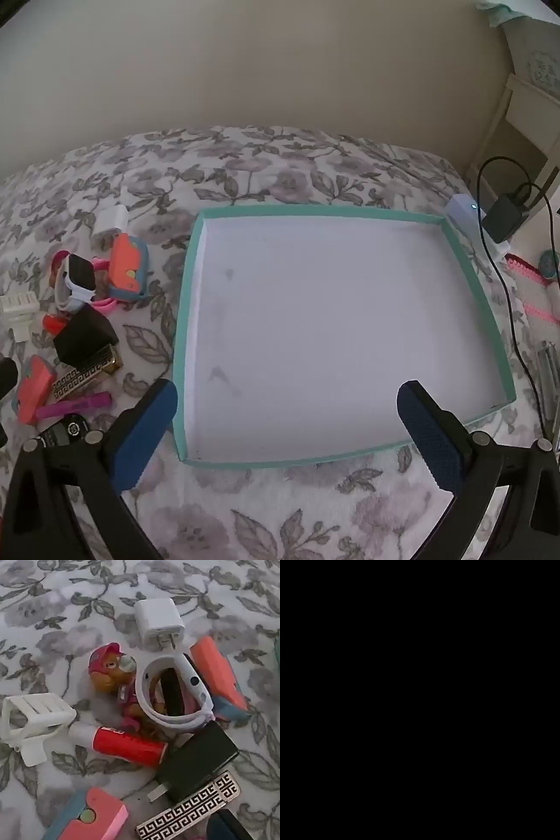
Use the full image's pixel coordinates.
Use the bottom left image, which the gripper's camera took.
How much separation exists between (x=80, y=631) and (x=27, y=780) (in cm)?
16.2

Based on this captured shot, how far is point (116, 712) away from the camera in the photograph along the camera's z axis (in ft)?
0.795

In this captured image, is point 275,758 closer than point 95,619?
Yes

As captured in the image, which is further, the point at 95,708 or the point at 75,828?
the point at 95,708

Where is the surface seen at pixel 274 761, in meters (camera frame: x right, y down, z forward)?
(0.115, 0.047, 0.222)

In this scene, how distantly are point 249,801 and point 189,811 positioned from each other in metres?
0.055

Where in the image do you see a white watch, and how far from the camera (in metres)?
[171, 691], 0.214 metres

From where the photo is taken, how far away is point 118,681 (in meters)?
0.229

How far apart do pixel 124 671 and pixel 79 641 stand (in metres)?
0.083

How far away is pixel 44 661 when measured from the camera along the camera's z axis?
27.1cm

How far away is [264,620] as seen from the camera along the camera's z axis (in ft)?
1.006

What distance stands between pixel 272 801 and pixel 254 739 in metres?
0.053

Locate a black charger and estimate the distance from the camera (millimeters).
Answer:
(197, 765), 180 millimeters

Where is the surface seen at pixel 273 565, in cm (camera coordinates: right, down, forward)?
(21.1, -20.4, 37.7)

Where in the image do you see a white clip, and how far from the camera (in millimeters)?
(35, 725), 185 millimeters

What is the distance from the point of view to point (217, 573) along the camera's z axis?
35.3 cm

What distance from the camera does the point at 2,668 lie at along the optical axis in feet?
0.877

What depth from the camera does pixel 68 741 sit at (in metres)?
0.227

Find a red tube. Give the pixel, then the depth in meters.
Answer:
(125, 744), 0.205 meters

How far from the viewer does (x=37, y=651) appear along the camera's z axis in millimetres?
279

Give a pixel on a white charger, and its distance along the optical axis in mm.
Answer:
[156, 621], 265 mm

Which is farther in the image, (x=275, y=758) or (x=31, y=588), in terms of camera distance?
(x=31, y=588)

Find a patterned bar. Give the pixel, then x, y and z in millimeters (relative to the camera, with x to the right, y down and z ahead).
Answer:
(187, 814), at (34, 76, 184)
